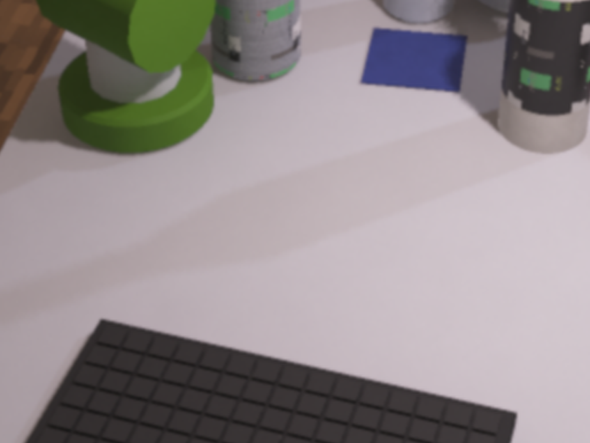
Prompt: What's the depth of the tile at [415, 61] in this frame? Roughly is fine.
Response: 122 cm.

Prompt: camera distance: the spot at [41, 36] less than the spot at [472, 132]?
Response: No.

Prompt: So how far away from us is the spot at [328, 376] in this picture? Roughly is fine.
Response: 92 cm.

Prompt: Give me the difference in range between the spot at [583, 85] and the spot at [94, 388], the first being farther. Roughly is fine.
Response: 16 cm.

Prompt: what depth is the spot at [296, 31] at
Roughly is fine.
Response: 119 cm.

Prompt: How far do you reckon the spot at [296, 31] is from the tile at [415, 61]? Roughly is fine.
Response: 11 cm.

